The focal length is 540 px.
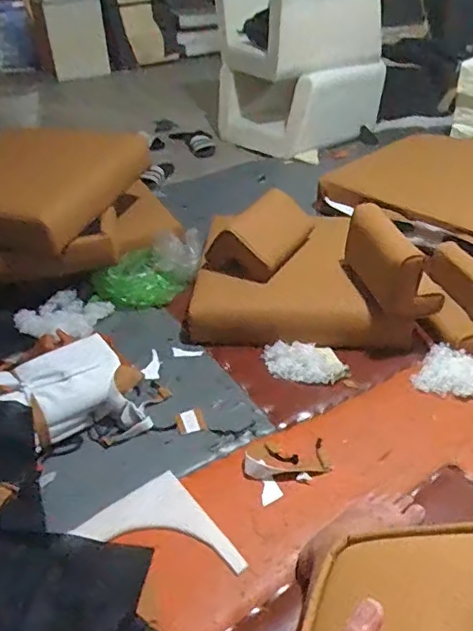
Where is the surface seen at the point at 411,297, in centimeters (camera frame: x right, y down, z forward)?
(40.2, -4.1, 123.5)

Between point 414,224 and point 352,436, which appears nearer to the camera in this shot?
point 352,436

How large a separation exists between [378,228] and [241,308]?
392 millimetres

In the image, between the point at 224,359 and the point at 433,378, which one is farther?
the point at 224,359

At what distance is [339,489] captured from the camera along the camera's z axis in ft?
3.321

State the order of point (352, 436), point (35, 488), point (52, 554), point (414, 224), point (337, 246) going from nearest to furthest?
point (52, 554)
point (35, 488)
point (352, 436)
point (337, 246)
point (414, 224)

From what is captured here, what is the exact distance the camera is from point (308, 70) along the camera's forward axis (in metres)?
2.469

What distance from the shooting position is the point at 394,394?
1203mm

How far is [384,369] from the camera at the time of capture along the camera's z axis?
1267 mm

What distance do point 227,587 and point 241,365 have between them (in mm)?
540

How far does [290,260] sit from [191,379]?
42.3 cm

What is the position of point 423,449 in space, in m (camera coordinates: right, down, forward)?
(0.380, 0.272, 1.093)

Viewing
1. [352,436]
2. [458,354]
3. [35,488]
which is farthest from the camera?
[458,354]

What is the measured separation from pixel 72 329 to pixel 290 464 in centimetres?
68.1

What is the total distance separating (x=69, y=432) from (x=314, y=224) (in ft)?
2.873

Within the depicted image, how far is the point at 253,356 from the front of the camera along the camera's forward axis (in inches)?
52.50

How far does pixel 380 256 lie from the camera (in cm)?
127.4

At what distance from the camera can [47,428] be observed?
1072 millimetres

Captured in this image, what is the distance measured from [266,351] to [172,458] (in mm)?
371

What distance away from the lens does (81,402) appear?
1119 millimetres

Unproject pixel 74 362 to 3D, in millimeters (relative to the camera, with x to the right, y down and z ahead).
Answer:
(-344, 100, 1138)

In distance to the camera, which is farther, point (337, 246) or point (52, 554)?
point (337, 246)

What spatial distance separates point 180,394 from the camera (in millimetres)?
1212
